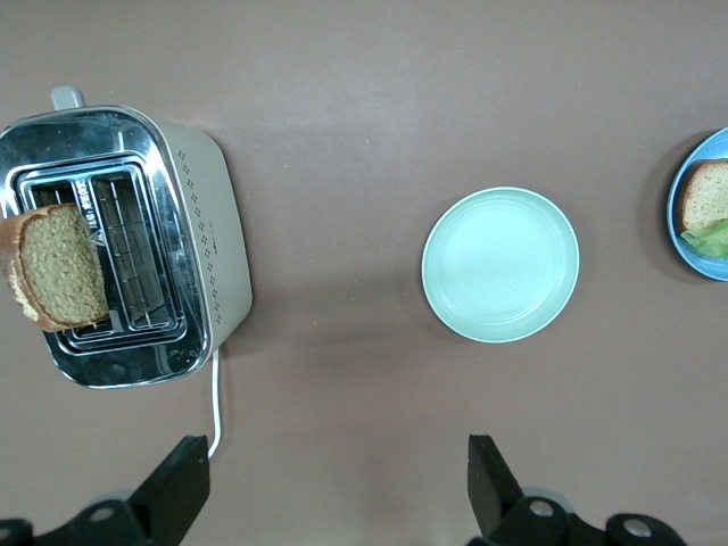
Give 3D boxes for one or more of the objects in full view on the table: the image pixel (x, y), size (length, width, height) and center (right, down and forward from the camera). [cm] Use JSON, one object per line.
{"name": "blue plate", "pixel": [499, 265], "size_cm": [19.5, 19.3, 1.7], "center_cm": [17.5, -0.8, 56.7]}

